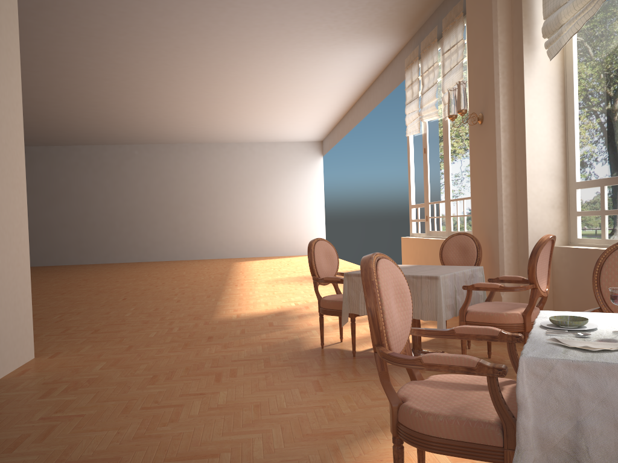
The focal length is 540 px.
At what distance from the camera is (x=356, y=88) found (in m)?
11.7

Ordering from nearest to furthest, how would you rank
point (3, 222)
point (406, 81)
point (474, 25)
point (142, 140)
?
1. point (3, 222)
2. point (474, 25)
3. point (406, 81)
4. point (142, 140)

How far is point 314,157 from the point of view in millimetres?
18846

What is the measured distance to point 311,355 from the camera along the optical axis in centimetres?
429

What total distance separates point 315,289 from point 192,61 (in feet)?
20.9

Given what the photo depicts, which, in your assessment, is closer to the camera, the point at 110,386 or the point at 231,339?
the point at 110,386

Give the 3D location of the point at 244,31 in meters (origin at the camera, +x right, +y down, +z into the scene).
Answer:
(-0.97, -3.11, 8.07)

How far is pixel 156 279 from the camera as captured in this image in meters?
11.5

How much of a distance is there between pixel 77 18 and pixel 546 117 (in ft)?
20.6

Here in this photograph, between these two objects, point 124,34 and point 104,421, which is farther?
point 124,34

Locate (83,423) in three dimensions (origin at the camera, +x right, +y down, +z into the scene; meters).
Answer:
(-1.24, 1.02, 2.94)

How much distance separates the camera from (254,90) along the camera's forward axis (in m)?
11.5

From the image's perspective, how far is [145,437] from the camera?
8.88 feet

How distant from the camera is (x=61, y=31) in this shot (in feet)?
25.5

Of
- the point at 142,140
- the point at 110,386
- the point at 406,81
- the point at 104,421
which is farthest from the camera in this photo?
the point at 142,140

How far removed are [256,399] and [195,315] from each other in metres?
3.41

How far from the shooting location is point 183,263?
16.5 metres

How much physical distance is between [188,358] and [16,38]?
3.01 m

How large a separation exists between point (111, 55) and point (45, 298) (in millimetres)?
4180

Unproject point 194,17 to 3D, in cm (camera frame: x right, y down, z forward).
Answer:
(-159, -308, 745)

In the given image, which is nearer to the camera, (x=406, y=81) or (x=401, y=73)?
(x=406, y=81)

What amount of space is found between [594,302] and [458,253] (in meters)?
1.20

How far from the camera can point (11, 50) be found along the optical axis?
4.32 metres
